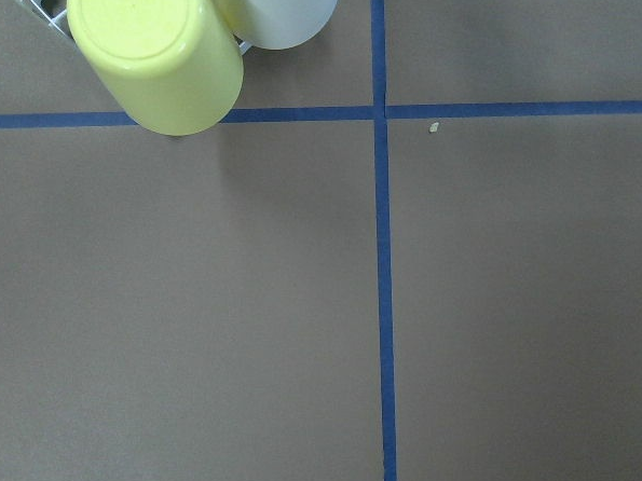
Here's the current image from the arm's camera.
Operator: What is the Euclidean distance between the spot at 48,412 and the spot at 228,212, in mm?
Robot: about 197 mm
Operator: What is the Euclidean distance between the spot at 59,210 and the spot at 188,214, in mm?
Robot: about 92 mm
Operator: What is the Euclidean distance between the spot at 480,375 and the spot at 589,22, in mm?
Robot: about 273 mm
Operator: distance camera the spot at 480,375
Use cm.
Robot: about 37.4 cm
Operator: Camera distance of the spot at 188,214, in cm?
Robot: about 36.4 cm
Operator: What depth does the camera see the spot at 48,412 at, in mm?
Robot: about 363 mm
